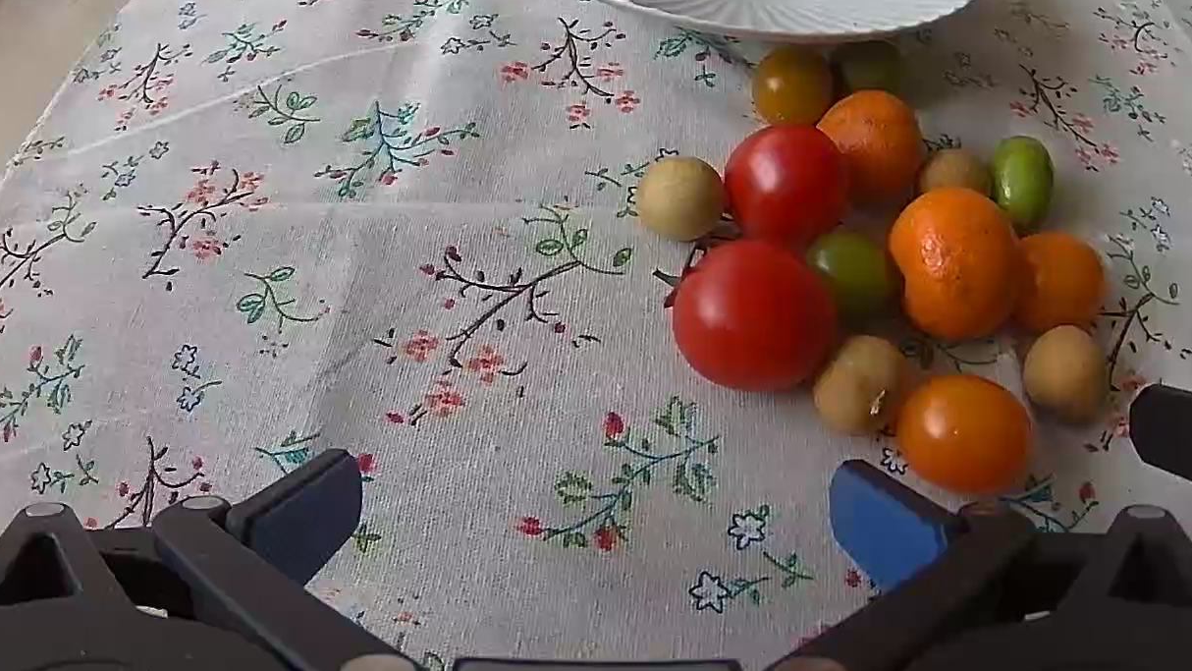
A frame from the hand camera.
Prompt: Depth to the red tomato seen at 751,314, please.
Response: roughly 17.0cm

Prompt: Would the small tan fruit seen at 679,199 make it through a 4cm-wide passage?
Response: yes

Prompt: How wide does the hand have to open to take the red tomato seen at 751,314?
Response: roughly 3.9cm

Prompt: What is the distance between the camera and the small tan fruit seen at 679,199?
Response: roughly 20.4cm

